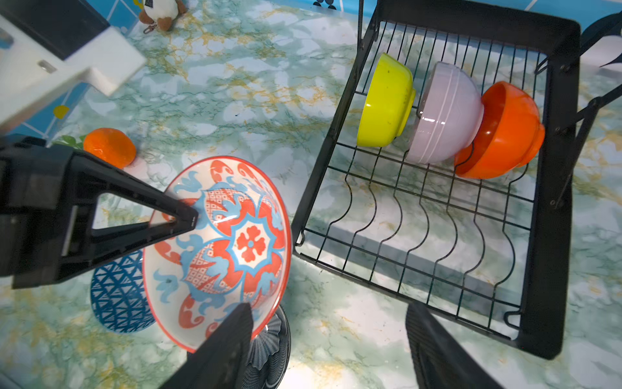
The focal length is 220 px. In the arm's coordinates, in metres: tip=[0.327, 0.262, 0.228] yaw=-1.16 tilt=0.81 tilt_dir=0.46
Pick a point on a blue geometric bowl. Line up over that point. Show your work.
Blue geometric bowl: at (120, 305)
Spot straight below the gripper: (332, 286)
Error right in the image ≈ -0.272 m
Error up in the image ≈ -0.022 m
Image right, in the arm's axes = (cos(yaw), sin(yaw)) = (cos(-1.16), sin(-1.16)) = (0.399, -0.917)
Image up, in the arm's axes = (-sin(yaw), cos(yaw)) = (0.917, 0.399)
Move = error right × image right + error up × image up = -0.272 × (0.399, -0.917) + (-0.022) × (0.917, 0.399) = (-0.129, 0.241) m
Goal = tip + move = (0.327, 0.262) + (-0.129, 0.241) = (0.198, 0.503) m
Length of the move = √((-0.129)² + 0.241²) = 0.273 m
Lined up already (within 0.02 m)? 0.273 ≥ 0.02, so no
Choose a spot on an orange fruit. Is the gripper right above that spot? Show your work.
Orange fruit: at (109, 143)
Spot straight below the gripper: (332, 286)
Error right in the image ≈ -0.341 m
Error up in the image ≈ 0.189 m
Image right, in the arm's axes = (cos(yaw), sin(yaw)) = (cos(-1.16), sin(-1.16)) = (0.399, -0.917)
Image up, in the arm's axes = (-sin(yaw), cos(yaw)) = (0.917, 0.399)
Move = error right × image right + error up × image up = -0.341 × (0.399, -0.917) + 0.189 × (0.917, 0.399) = (0.037, 0.388) m
Goal = tip + move = (0.327, 0.262) + (0.037, 0.388) = (0.364, 0.650) m
Length of the move = √(0.037² + 0.388²) = 0.390 m
Lined up (within 0.02 m)? 0.390 ≥ 0.02, so no
